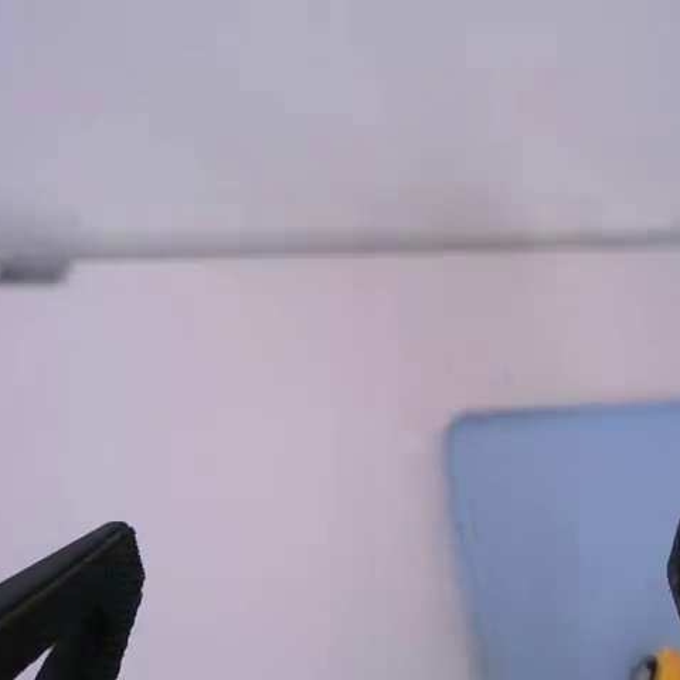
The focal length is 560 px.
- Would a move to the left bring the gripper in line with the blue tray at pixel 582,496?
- no
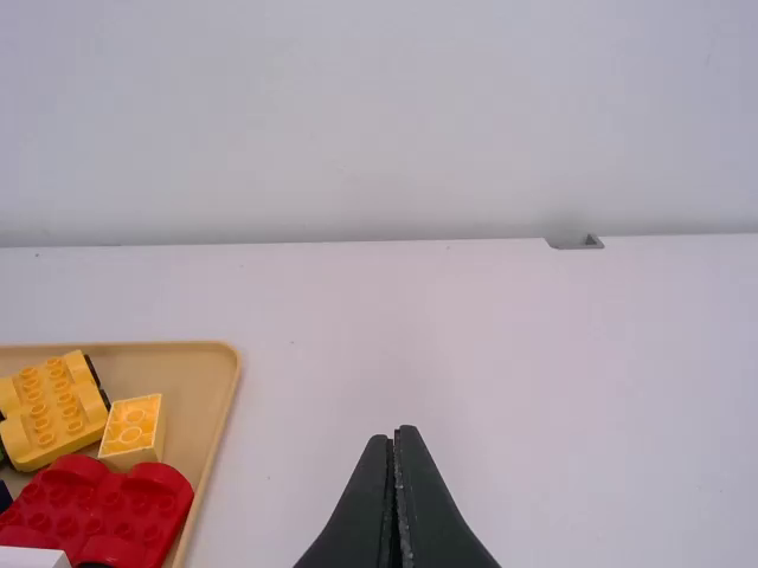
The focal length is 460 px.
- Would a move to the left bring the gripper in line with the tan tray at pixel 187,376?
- yes
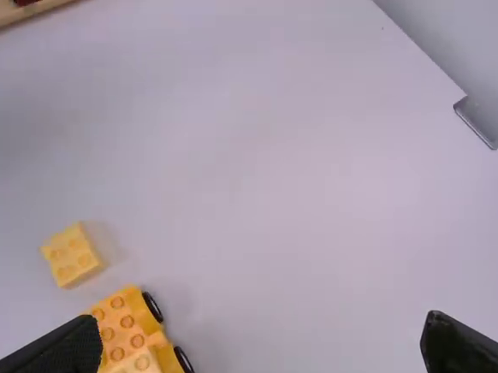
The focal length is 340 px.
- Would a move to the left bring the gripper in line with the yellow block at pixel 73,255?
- yes
